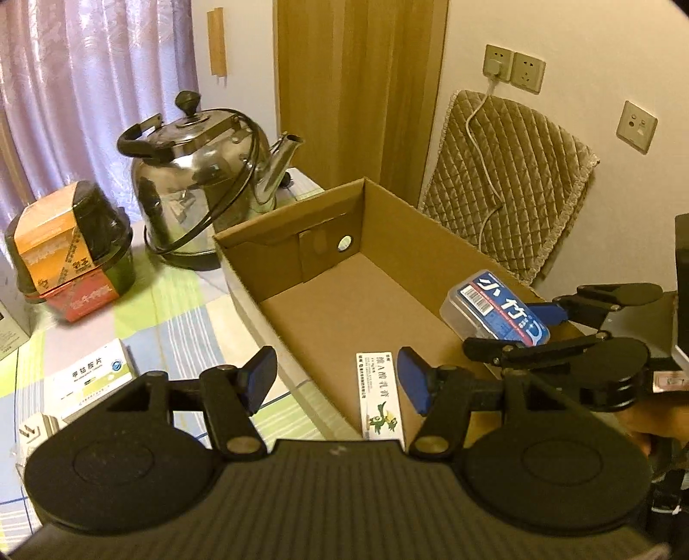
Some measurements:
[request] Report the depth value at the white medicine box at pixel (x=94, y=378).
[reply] I'd estimate 29.2 centimetres.
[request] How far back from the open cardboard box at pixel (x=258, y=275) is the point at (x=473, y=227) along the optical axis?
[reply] The gap is 43.0 centimetres.
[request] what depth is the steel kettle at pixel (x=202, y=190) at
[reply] Around 39.5 centimetres.
